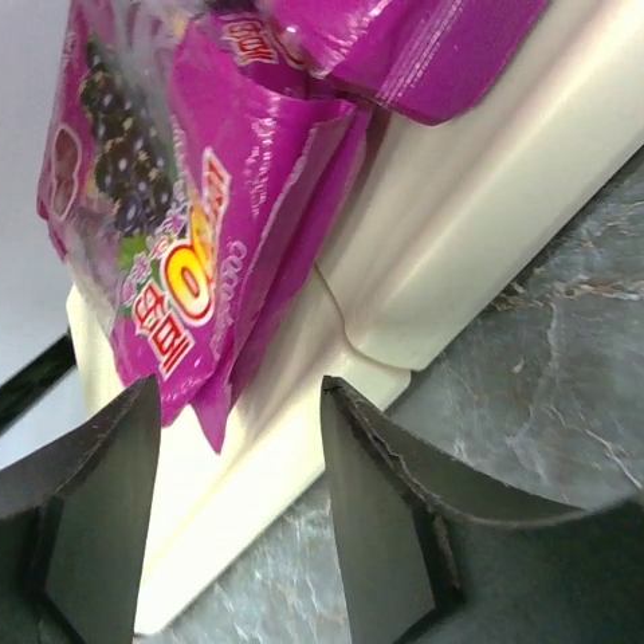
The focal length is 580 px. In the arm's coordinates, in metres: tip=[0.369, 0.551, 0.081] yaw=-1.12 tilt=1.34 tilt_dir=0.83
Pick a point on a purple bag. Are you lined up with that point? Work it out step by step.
Purple bag: pixel (177, 269)
Where the gripper would land, going straight down: (419, 403)
Offset right in the image ≈ -0.039 m
Offset up in the image ≈ 0.045 m
Image right, in the arm's axes = (cos(yaw), sin(yaw)) = (cos(-1.12), sin(-1.12)) = (0.436, -0.900)
Image up, in the arm's axes = (-sin(yaw), cos(yaw)) = (0.900, 0.436)
Move = offset right * image right + offset up * image up = -0.039 * (0.436, -0.900) + 0.045 * (0.900, 0.436) = (0.023, 0.055) m
Goal = tip + move = (0.369, 0.551) + (0.023, 0.055) = (0.392, 0.606) m
Length of the move = sqrt(0.023^2 + 0.055^2) = 0.060 m
Lined up (within 0.02 m)? 0.060 >= 0.02, so no
